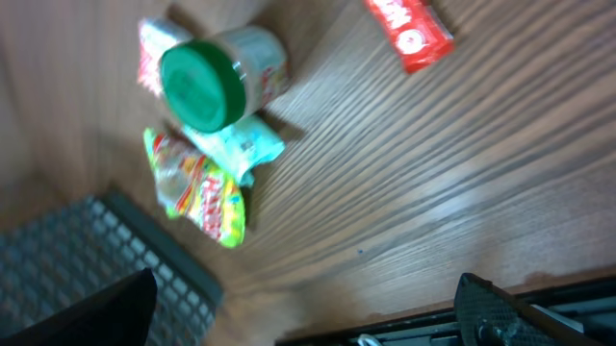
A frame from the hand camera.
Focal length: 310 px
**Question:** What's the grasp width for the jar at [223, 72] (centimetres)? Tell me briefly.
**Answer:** The jar at [223, 72] is approximately 5.9 centimetres in width.

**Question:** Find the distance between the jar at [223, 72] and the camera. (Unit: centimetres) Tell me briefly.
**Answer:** The jar at [223, 72] sits 20.9 centimetres from the camera.

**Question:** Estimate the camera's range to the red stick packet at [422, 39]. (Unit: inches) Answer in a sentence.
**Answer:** The distance between the lens and the red stick packet at [422, 39] is 7.7 inches.

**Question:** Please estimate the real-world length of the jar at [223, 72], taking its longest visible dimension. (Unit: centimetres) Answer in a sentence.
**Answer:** The longest side of the jar at [223, 72] is approximately 9.9 centimetres.

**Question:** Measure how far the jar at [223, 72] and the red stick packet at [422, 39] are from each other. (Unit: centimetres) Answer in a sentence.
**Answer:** The 3D distance between the jar at [223, 72] and the red stick packet at [422, 39] comes to 13.0 centimetres.

